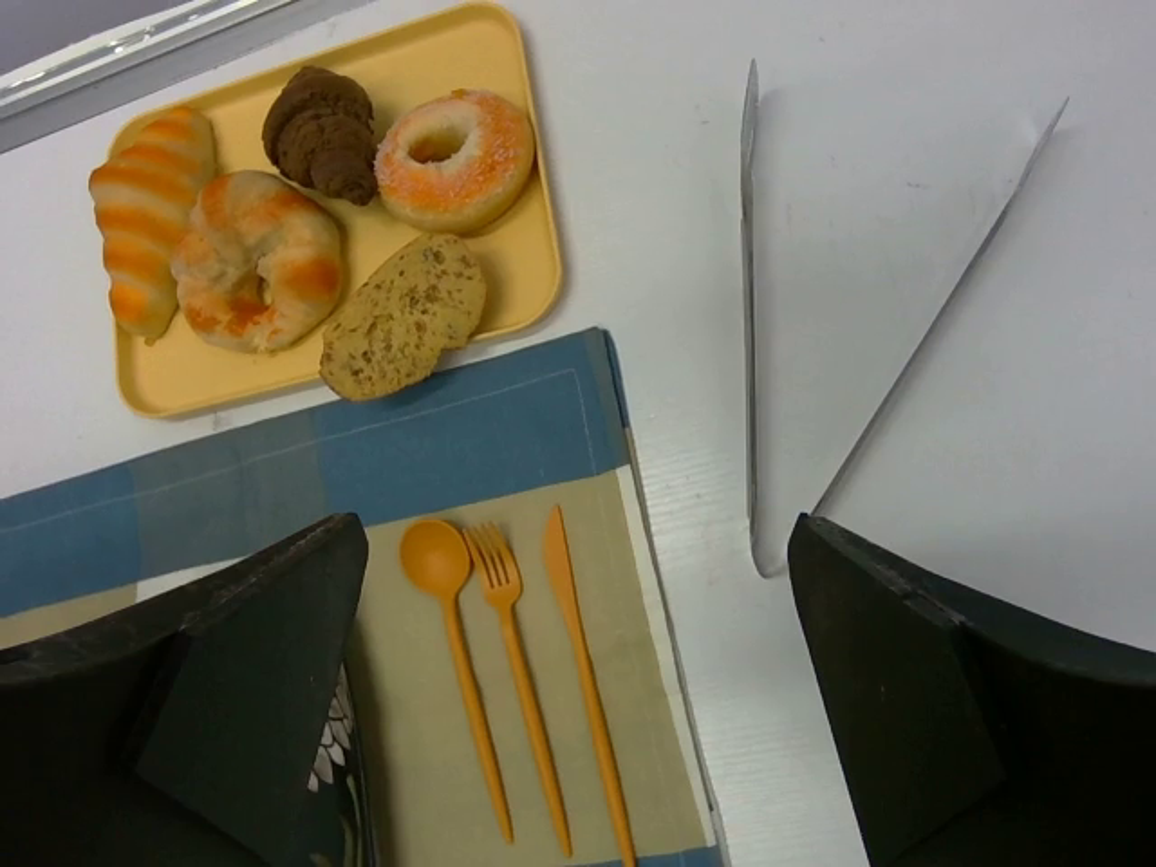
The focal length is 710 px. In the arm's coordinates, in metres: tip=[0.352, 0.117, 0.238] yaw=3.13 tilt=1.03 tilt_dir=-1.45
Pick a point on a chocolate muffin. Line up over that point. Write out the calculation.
Chocolate muffin: at (324, 130)
Going straight down, the gripper lands at: (676, 537)
Offset right in the image: about -0.192 m
Offset up in the image: about 0.233 m
Image right, in the arm's axes = (cos(yaw), sin(yaw)) = (cos(3.13), sin(3.13)) = (-1.000, 0.012)
Image up, in the arm's axes = (-sin(yaw), cos(yaw)) = (-0.012, -1.000)
Move = offset right * image right + offset up * image up = -0.192 * (-1.000, 0.012) + 0.233 * (-0.012, -1.000) = (0.189, -0.235) m
New position = tip + move = (0.352, 0.117) + (0.189, -0.235) = (0.541, -0.118) m
Distance to move = sqrt(0.189^2 + (-0.235)^2) = 0.302 m
Already lined up (within 0.02 m)? 0.302 >= 0.02, so no
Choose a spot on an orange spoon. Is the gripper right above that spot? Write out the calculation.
Orange spoon: at (443, 578)
Going straight down, the gripper lands at: (676, 537)
Offset right in the image: about -0.130 m
Offset up in the image: about -0.022 m
Image right, in the arm's axes = (cos(yaw), sin(yaw)) = (cos(3.13), sin(3.13)) = (-1.000, 0.012)
Image up, in the arm's axes = (-sin(yaw), cos(yaw)) = (-0.012, -1.000)
Move = offset right * image right + offset up * image up = -0.130 * (-1.000, 0.012) + (-0.022) * (-0.012, -1.000) = (0.130, 0.020) m
New position = tip + move = (0.352, 0.117) + (0.130, 0.020) = (0.482, 0.137) m
Distance to move = sqrt(0.130^2 + 0.020^2) = 0.132 m
Lined up (within 0.02 m)? 0.132 >= 0.02, so no
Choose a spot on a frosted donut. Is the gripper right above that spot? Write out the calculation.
Frosted donut: at (456, 158)
Going straight down, the gripper lands at: (676, 537)
Offset right in the image: about -0.115 m
Offset up in the image: about 0.214 m
Image right, in the arm's axes = (cos(yaw), sin(yaw)) = (cos(3.13), sin(3.13)) = (-1.000, 0.012)
Image up, in the arm's axes = (-sin(yaw), cos(yaw)) = (-0.012, -1.000)
Move = offset right * image right + offset up * image up = -0.115 * (-1.000, 0.012) + 0.214 * (-0.012, -1.000) = (0.112, -0.215) m
New position = tip + move = (0.352, 0.117) + (0.112, -0.215) = (0.464, -0.098) m
Distance to move = sqrt(0.112^2 + (-0.215)^2) = 0.242 m
Lined up (within 0.02 m)? 0.242 >= 0.02, so no
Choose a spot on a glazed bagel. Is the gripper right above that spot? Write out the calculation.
Glazed bagel: at (264, 280)
Going straight down, the gripper lands at: (676, 537)
Offset right in the image: about -0.257 m
Offset up in the image: about 0.164 m
Image right, in the arm's axes = (cos(yaw), sin(yaw)) = (cos(3.13), sin(3.13)) = (-1.000, 0.012)
Image up, in the arm's axes = (-sin(yaw), cos(yaw)) = (-0.012, -1.000)
Move = offset right * image right + offset up * image up = -0.257 * (-1.000, 0.012) + 0.164 * (-0.012, -1.000) = (0.255, -0.167) m
New position = tip + move = (0.352, 0.117) + (0.255, -0.167) = (0.607, -0.050) m
Distance to move = sqrt(0.255^2 + (-0.167)^2) = 0.305 m
Lined up (within 0.02 m)? 0.305 >= 0.02, so no
